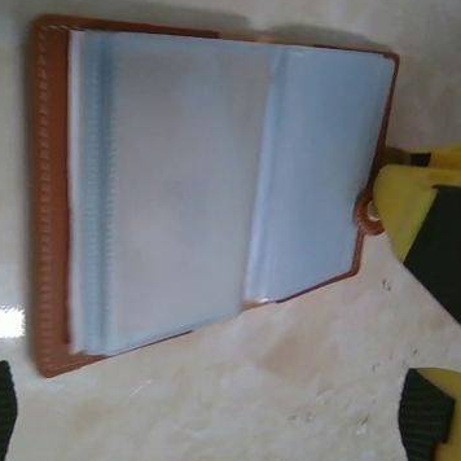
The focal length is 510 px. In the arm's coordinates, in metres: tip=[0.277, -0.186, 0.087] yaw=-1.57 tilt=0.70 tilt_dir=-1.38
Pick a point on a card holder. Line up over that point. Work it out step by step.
Card holder: at (44, 213)
Going straight down, the gripper lands at: (49, 261)
Gap right in the picture ≈ 0.000 m
Gap up in the picture ≈ 0.015 m
Picture right, in the arm's axes = (cos(yaw), sin(yaw)) = (cos(-1.57), sin(-1.57)) = (0.001, -1.000)
Picture up, in the arm's axes = (-sin(yaw), cos(yaw)) = (1.000, 0.001)
Move = gap right × picture right + gap up × picture up = 0.000 × (0.001, -1.000) + 0.015 × (1.000, 0.001) = (0.015, 0.000) m
Target = tip + move = (0.277, -0.186) + (0.015, 0.000) = (0.292, -0.186) m
Distance to move = √(0.015² + 0.000²) = 0.015 m
Already lined up (within 0.02 m)? 0.015 < 0.02, so yes
